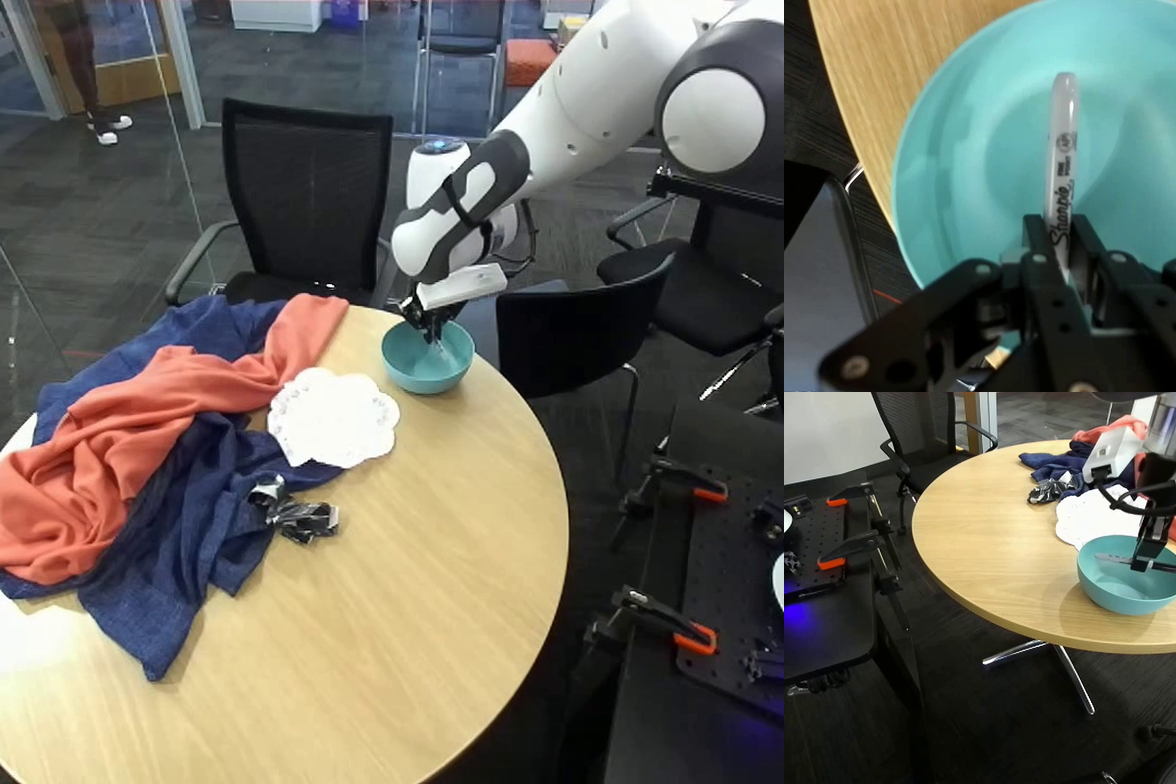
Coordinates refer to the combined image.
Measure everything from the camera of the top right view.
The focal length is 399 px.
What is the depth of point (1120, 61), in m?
0.195
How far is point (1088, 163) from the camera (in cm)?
23.3
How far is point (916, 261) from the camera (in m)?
0.168
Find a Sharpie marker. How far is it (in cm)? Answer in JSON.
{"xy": [1063, 147], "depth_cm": 15.1}
